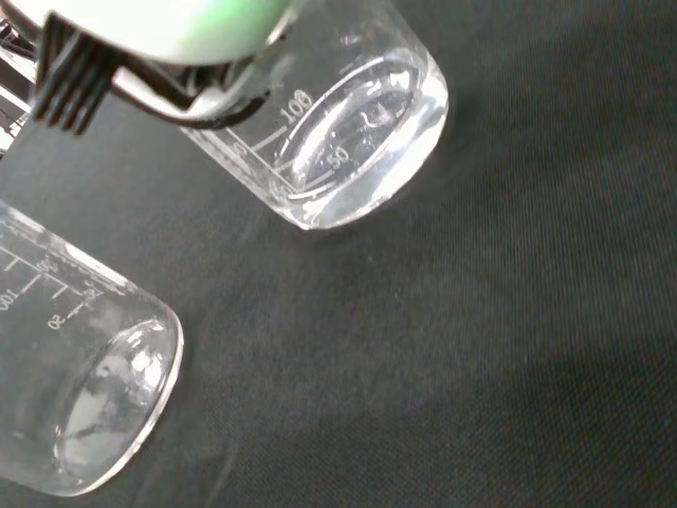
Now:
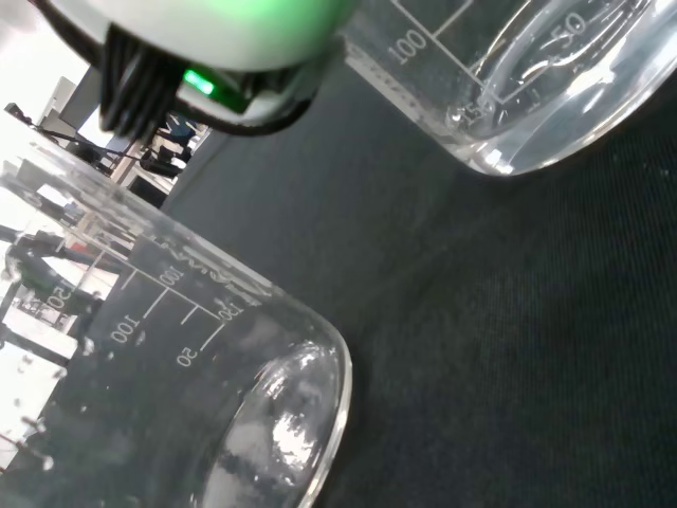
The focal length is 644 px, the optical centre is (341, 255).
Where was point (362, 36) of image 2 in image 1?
[205, 132]
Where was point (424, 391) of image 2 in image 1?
[224, 372]
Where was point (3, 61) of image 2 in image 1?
out of view
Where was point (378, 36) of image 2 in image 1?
[215, 136]
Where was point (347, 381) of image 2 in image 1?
[177, 354]
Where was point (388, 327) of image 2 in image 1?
[211, 318]
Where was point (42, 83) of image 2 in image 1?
out of view
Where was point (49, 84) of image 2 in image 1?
out of view
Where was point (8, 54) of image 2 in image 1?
out of view
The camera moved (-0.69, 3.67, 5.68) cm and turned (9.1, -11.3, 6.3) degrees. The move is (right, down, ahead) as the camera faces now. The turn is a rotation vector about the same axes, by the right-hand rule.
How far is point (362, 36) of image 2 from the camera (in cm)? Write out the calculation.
Same point in image 1: (205, 132)
Lens distortion: small
With the camera's turn undone = (205, 132) rotated by (-9.1, 11.3, -6.3) degrees = (328, 246)
Disparity in y = 246 - 36 = 210 px
Pixels from centre = 246 - 255 = -9 px
Depth = (focal length * move down - pixels from centre * move ahead) / disparity = (644 * 3.67 - (-9) * 5.68) / 210 = (2363.48 - (-51.12)) / 210 = 2414.6 / 210 = 11.5 cm
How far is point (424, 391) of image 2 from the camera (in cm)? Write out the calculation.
Same point in image 1: (224, 372)
Lens distortion: small
With the camera's turn undone = (224, 372) rotated by (-9.1, 11.3, -6.3) degrees = (370, 485)
Disparity in y = 485 - 391 = 94 px
Pixels from centre = 485 - 255 = 230 px
Depth = (focal length * move down - pixels from centre * move ahead) / disparity = (644 * 3.67 - 230 * 5.68) / 94 = (2363.48 - 1306.4) / 94 = 1057.08 / 94 = 11.2 cm
